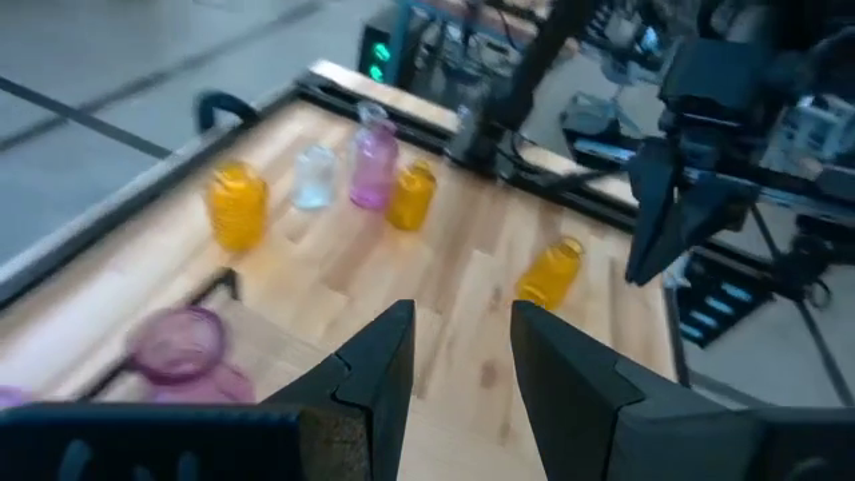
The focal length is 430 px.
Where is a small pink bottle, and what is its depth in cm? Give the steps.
Pixel: (376, 144)
Edge pixels: (369, 209), (381, 106)
Span in the image = sqrt((381 - 369)^2 + (209 - 106)^2) = 104 px
Physical span: about 15.4 cm
Distance = focal length * physical span / span in the image = 430 * 15.4 / 104 = 63.7 cm
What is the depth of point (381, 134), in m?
0.60
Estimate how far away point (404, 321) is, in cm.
9.0
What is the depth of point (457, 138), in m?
0.82
